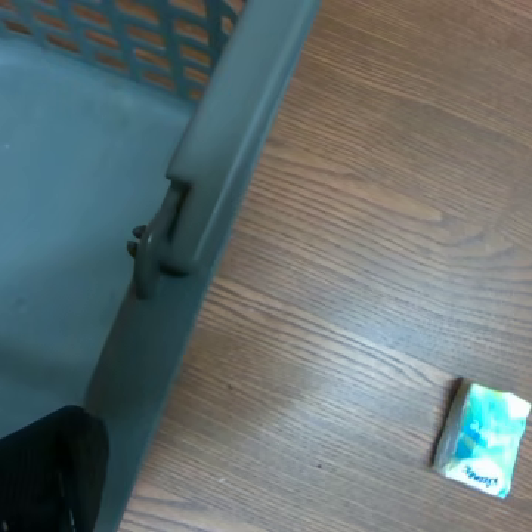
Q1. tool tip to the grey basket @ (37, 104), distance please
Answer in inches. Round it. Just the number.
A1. 16

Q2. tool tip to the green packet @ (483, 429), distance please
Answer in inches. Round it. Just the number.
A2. 12

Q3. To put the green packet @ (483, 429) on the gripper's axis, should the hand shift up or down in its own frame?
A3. down

